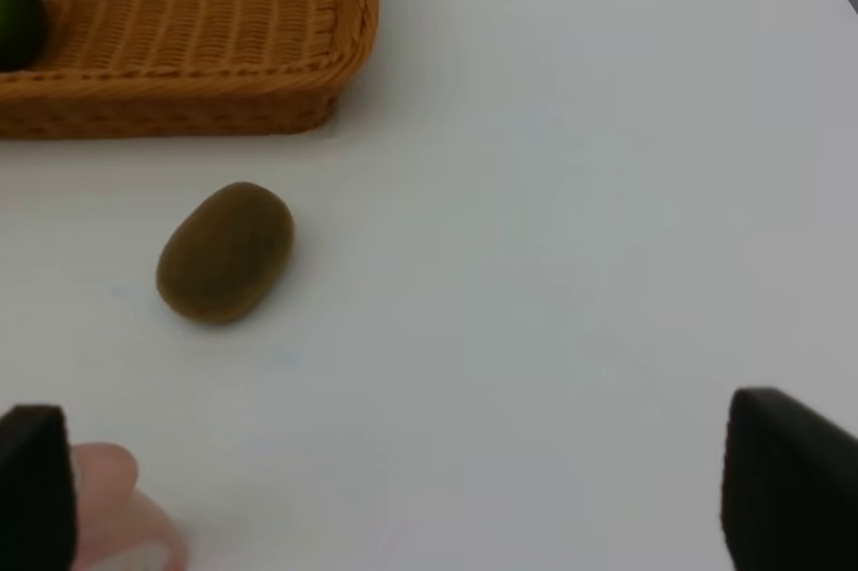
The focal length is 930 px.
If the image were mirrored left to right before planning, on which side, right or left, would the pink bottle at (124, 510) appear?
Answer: right
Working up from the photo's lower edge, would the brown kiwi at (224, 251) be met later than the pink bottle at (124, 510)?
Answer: yes
